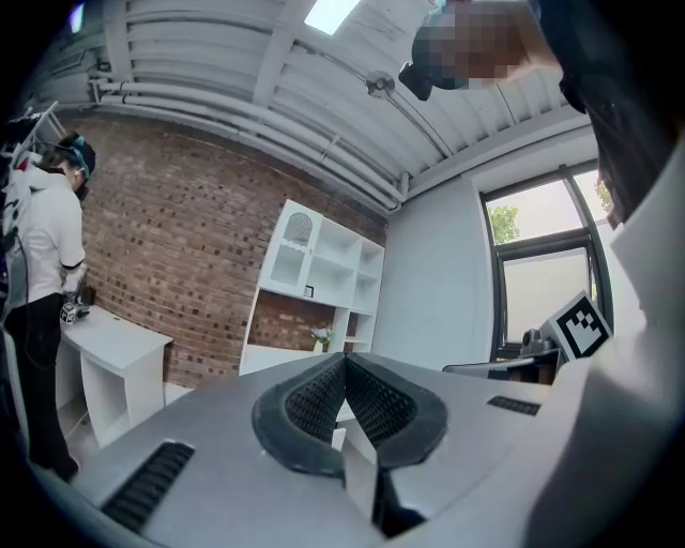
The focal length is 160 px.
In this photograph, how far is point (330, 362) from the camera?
96 mm

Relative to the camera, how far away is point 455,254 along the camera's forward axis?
125.9 cm

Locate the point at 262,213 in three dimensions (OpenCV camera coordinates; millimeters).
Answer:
(-692, -507, 1269)

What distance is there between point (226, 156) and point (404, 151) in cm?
179.2

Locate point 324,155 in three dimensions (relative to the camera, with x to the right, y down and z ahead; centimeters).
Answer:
(-17.0, -109.8, 132.5)

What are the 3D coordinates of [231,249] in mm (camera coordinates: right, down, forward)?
(-864, -173, 1108)

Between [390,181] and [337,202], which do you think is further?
[390,181]

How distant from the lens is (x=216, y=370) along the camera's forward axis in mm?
916

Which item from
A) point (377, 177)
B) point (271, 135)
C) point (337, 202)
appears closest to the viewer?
point (271, 135)

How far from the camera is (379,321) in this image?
1763mm

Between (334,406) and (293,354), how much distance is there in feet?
4.247

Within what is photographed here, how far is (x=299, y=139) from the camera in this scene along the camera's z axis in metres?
1.236

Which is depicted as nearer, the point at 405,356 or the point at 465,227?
the point at 465,227

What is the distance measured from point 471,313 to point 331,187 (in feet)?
5.965

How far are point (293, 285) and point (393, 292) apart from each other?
112.3 cm

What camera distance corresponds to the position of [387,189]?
1.552 meters

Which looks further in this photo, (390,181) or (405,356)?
(390,181)

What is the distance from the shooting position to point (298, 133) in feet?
3.532

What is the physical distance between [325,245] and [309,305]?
0.565 meters

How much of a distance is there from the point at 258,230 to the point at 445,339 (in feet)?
5.869

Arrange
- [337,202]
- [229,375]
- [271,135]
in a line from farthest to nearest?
[337,202], [271,135], [229,375]

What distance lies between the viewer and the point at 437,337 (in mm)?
1194

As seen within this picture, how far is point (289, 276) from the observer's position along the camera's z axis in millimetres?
1049
